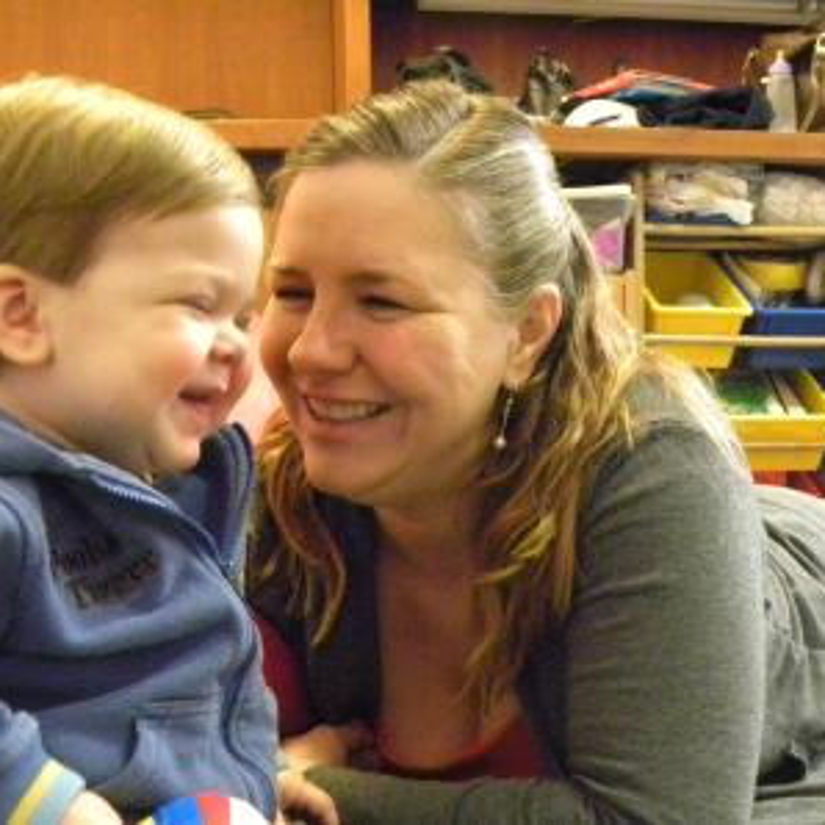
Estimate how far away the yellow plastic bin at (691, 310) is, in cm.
237.9
